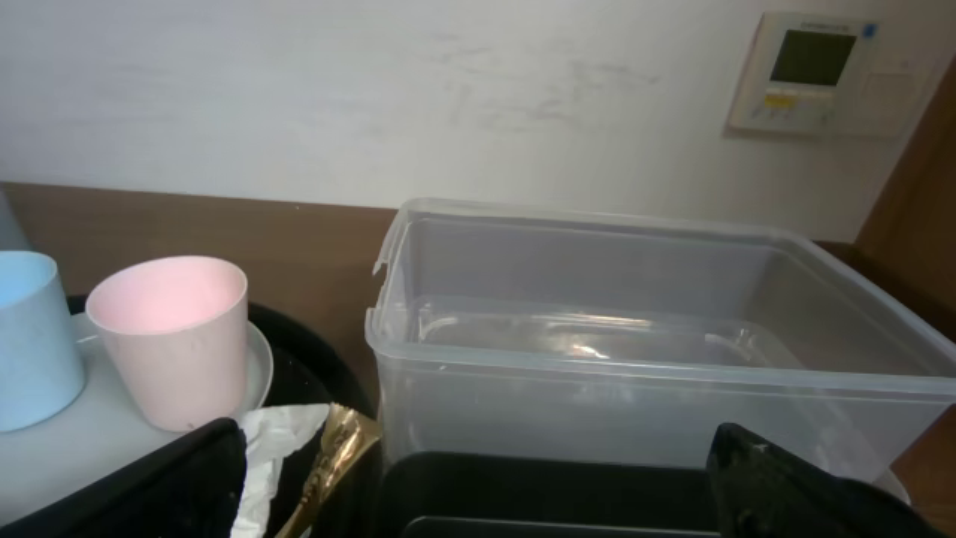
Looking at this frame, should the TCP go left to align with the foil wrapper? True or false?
True
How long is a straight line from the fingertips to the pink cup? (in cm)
27.1 centimeters
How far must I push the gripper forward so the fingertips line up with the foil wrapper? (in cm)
11.8 centimeters
